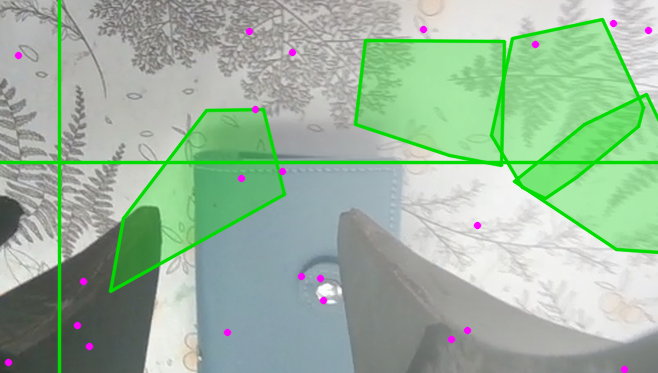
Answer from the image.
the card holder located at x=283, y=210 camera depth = 21.5 cm
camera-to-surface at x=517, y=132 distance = 22.9 cm
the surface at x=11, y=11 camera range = 20.2 cm
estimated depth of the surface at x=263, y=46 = 21.2 cm
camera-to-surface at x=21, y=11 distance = 20.2 cm
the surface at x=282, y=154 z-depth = 22.7 cm
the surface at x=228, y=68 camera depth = 21.4 cm
